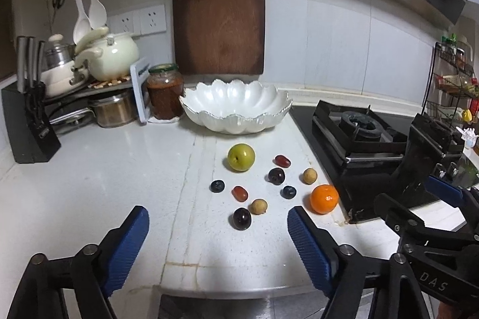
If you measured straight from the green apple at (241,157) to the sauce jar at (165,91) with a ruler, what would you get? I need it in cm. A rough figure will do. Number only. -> 29
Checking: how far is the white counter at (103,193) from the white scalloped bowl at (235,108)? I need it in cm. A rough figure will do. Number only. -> 42
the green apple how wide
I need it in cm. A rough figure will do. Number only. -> 5
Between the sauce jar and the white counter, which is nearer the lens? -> white counter
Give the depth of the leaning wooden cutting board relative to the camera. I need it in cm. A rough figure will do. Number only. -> 50
